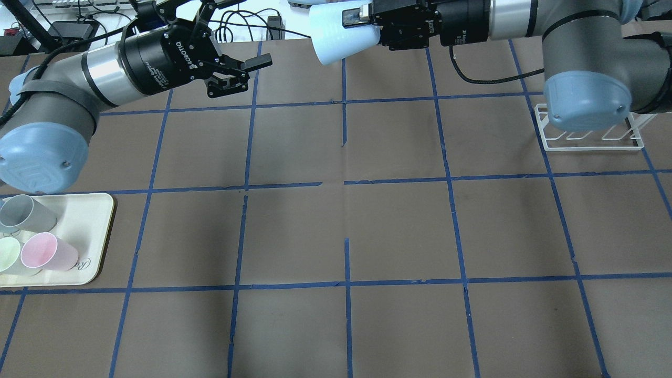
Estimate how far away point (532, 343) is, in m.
0.721
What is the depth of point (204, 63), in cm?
48.3
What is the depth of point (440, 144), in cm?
91.2
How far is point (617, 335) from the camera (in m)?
0.721
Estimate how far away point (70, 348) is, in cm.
76.6
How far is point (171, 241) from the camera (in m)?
0.847
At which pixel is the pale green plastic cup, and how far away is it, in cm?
(10, 248), 80.7 cm
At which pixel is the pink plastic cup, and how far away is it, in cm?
(41, 250), 81.2 cm
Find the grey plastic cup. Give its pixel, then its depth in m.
(20, 210), 0.843 m
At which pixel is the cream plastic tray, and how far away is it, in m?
(84, 218), 0.876 m
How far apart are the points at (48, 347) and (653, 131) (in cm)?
146.5
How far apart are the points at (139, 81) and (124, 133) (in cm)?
60.3
